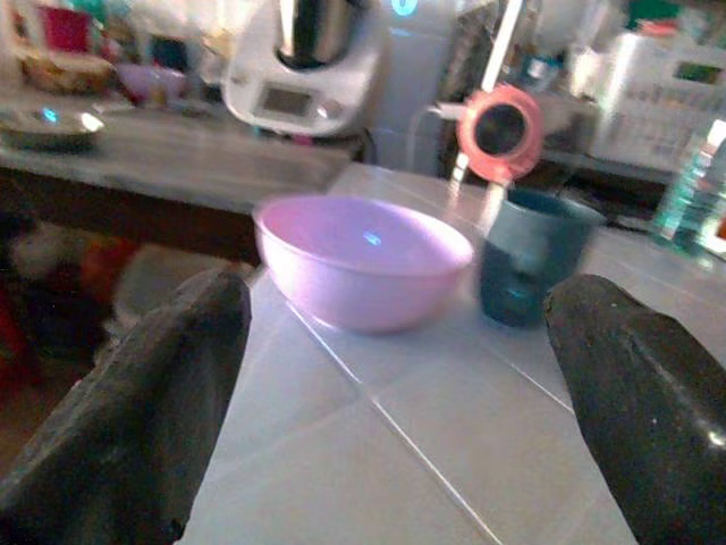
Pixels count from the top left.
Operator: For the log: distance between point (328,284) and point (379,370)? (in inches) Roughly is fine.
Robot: Best guess: 2 in.
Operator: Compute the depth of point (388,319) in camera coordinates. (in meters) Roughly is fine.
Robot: About 0.26 m.
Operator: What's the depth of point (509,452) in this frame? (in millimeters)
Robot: Point (509,452) sits about 207 mm away.
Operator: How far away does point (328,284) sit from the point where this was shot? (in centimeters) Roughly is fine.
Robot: Around 24 cm.
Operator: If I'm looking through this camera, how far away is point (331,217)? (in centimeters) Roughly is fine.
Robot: Point (331,217) sits about 34 cm away.
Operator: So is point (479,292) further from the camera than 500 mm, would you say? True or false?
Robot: false
